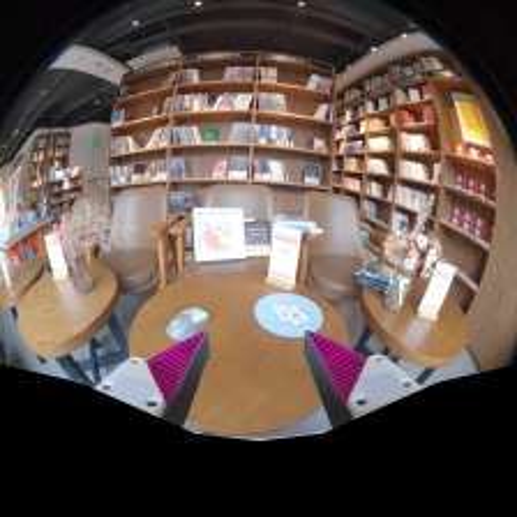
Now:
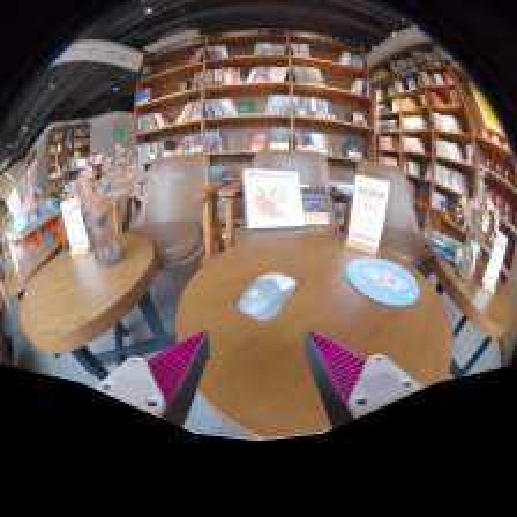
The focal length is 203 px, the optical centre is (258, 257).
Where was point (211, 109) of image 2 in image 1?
[177, 136]
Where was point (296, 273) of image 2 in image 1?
[214, 307]
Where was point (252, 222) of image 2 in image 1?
[199, 255]
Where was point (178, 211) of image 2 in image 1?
[140, 240]
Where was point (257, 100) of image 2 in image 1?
[221, 127]
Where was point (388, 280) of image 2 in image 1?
[292, 314]
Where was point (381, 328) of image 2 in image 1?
[267, 354]
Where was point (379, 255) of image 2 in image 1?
[295, 290]
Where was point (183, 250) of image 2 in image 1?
[141, 279]
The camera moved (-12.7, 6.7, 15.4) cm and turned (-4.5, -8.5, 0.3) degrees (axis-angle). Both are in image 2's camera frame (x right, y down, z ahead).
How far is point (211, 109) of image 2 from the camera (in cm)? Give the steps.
Match in image 1: (177, 136)
Lens distortion: too large to triangulate
Depth by eye: about 154.4 cm
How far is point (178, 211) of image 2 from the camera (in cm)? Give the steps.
Match in image 1: (140, 240)
Lens distortion: too large to triangulate
Depth by eye: about 111.0 cm
